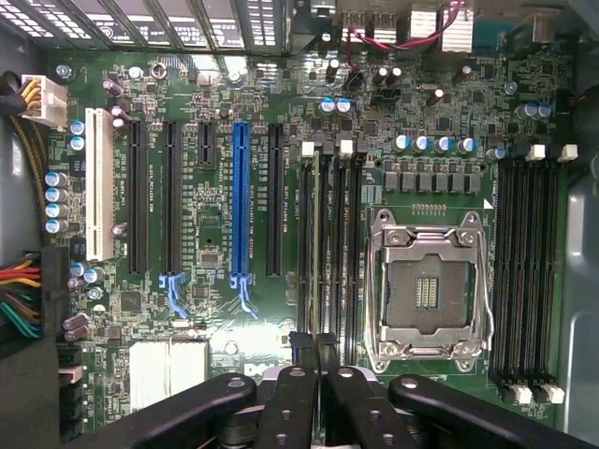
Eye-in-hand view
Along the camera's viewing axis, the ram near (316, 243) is 227 millimetres out.
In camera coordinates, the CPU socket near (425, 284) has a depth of 230 millimetres.
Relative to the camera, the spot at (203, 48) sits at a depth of 213 millimetres.
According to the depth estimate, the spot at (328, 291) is 229 millimetres from the camera.
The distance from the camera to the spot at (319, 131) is 224 millimetres.
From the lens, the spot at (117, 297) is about 224 millimetres away.
